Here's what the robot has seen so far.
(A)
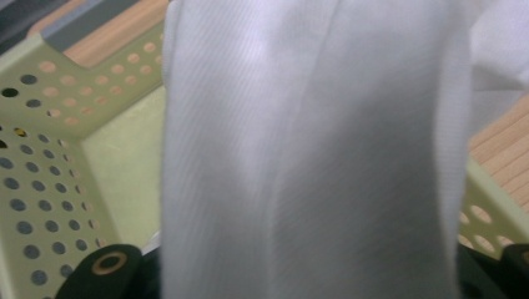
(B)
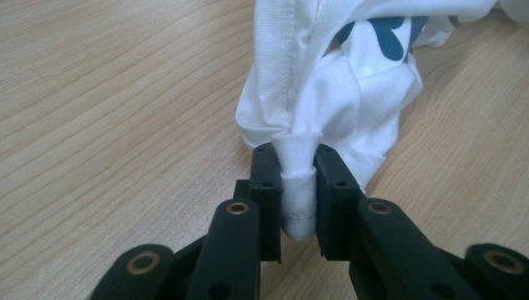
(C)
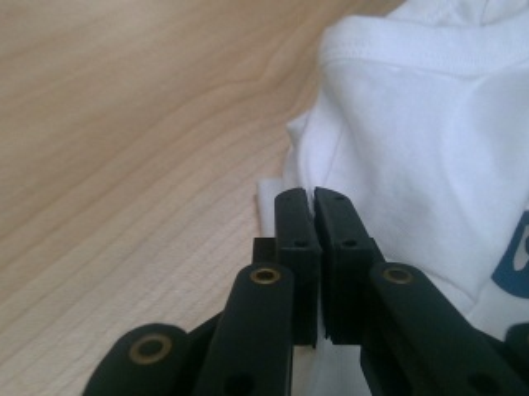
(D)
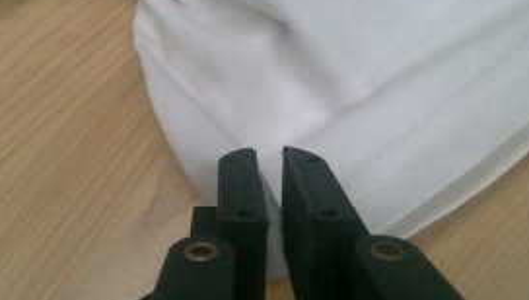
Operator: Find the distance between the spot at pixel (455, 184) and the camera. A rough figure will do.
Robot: Roughly 0.11 m
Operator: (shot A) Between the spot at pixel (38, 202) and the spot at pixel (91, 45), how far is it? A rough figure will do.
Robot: Roughly 0.17 m
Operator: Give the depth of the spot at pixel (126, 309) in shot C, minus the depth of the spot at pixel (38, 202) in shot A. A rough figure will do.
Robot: -0.03 m
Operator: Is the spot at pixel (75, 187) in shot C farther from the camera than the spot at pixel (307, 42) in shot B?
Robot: Yes
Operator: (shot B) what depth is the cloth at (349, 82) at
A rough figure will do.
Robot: Roughly 0.09 m
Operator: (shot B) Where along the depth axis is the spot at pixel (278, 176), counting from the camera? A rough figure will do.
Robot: Roughly 0.08 m
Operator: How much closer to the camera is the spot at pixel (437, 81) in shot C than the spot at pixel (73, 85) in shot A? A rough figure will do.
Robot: 0.05 m
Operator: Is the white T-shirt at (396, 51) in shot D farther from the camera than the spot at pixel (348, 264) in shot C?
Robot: Yes
